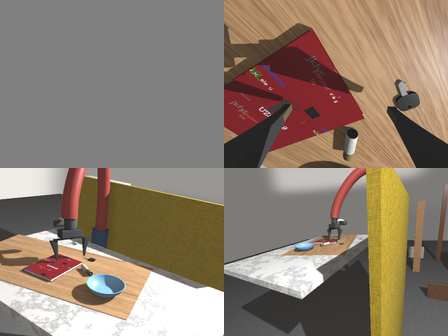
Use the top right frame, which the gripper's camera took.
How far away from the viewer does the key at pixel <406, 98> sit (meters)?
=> Looks like 0.145m.
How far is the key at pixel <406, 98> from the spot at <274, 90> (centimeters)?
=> Close to 15.8cm.
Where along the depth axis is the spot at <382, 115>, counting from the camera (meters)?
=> Estimated at 0.166m.
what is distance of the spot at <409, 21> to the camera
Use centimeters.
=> It's 10.3cm away.
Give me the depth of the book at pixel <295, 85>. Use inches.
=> Around 5.0in.
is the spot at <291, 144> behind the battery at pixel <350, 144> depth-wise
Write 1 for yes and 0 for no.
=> 1
